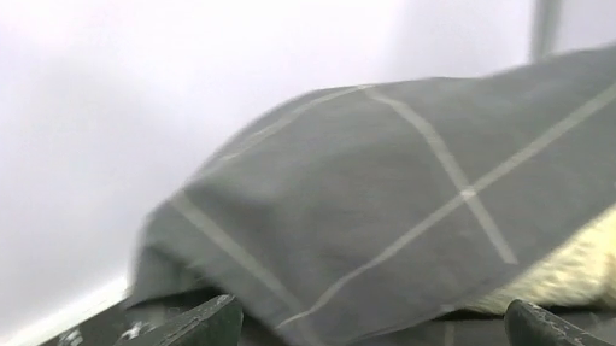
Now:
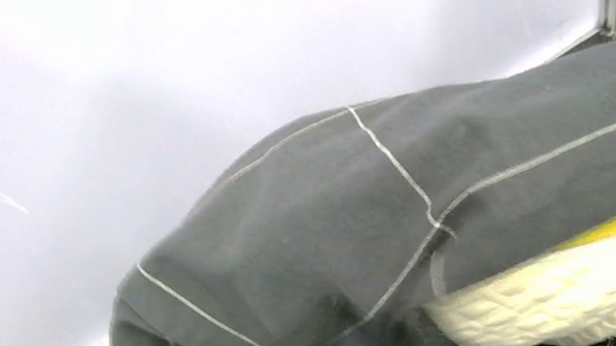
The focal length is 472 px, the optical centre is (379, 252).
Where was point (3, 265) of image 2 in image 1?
out of view
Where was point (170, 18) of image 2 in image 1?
[137, 9]
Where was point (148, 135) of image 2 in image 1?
[97, 121]
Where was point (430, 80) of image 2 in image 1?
hidden
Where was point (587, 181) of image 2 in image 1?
[555, 164]
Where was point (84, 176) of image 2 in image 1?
[20, 154]
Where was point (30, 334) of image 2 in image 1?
out of view
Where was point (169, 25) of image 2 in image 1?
[135, 16]
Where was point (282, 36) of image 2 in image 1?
[246, 45]
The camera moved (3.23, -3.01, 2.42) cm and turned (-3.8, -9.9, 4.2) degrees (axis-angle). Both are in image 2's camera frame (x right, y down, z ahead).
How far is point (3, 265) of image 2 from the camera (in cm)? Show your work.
Match in image 1: out of view, so can't triangulate
Depth ≈ 56.2 cm
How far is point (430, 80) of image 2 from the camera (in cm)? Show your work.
Match in image 1: hidden, so can't triangulate
Depth ≈ 75.2 cm
